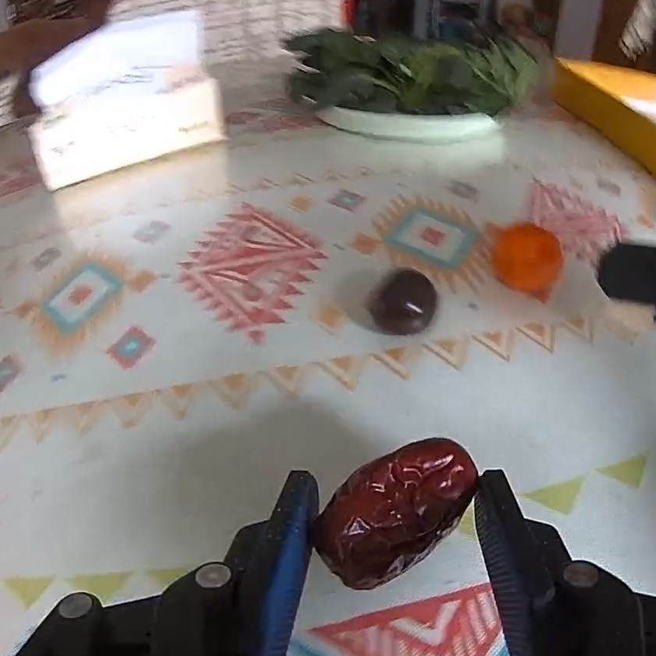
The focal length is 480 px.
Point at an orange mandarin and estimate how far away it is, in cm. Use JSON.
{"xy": [525, 254], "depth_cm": 19.8}
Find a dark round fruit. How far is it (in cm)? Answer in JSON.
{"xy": [403, 300], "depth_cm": 17.8}
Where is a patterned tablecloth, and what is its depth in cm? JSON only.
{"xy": [242, 395], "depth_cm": 17.0}
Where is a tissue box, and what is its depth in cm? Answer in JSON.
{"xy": [127, 98], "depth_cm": 25.5}
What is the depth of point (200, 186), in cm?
27.1
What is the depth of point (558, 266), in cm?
19.8
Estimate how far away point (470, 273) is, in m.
0.224
